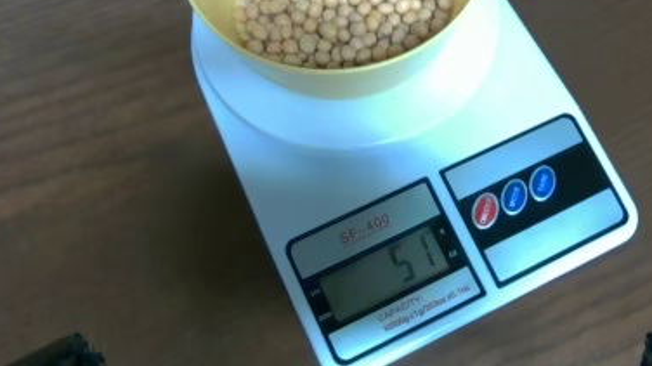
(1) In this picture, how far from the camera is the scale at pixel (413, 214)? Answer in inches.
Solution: The scale at pixel (413, 214) sits about 9.3 in away.
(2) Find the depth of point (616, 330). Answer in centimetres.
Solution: 23.3 cm or so.
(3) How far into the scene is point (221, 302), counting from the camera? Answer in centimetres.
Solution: I'd say 25.2 cm.
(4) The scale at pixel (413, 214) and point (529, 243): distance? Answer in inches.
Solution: 2.0 in
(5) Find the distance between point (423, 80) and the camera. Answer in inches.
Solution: I'd estimate 9.1 in.
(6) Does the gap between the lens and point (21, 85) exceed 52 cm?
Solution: No
